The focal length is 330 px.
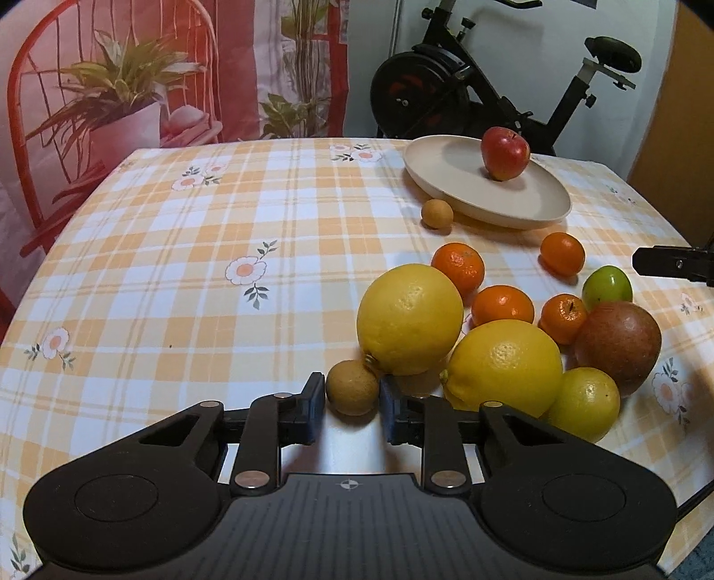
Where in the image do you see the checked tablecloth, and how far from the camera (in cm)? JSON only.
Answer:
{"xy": [223, 223], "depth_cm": 27.6}

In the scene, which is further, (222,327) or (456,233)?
(456,233)

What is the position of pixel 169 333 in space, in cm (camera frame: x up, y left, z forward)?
(-2.1, 11.8, 19.6)

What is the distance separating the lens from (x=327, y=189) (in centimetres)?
31.8

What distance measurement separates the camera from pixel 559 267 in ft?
0.790

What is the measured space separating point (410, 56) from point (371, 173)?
3.721 feet

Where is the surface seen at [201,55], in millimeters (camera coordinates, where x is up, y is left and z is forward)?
(452, 274, 444)

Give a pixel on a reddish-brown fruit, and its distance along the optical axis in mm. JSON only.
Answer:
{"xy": [618, 341], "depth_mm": 144}

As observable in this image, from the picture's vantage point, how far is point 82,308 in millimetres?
202

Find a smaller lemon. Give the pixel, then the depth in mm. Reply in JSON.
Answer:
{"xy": [585, 402], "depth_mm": 131}

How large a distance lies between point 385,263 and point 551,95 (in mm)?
1390

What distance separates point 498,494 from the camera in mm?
52

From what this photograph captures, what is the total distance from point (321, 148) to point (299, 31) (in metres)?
0.524

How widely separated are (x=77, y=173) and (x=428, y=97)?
1.235 meters

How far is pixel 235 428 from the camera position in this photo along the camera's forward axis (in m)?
0.092

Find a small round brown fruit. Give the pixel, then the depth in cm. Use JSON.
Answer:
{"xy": [353, 384], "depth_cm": 14.9}

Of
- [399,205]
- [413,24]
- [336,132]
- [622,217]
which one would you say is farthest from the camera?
[413,24]

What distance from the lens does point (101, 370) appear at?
0.563ft

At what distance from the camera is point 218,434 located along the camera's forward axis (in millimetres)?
87

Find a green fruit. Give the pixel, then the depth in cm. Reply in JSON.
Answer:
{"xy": [607, 288], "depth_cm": 19.2}

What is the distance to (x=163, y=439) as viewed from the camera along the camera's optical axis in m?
0.076
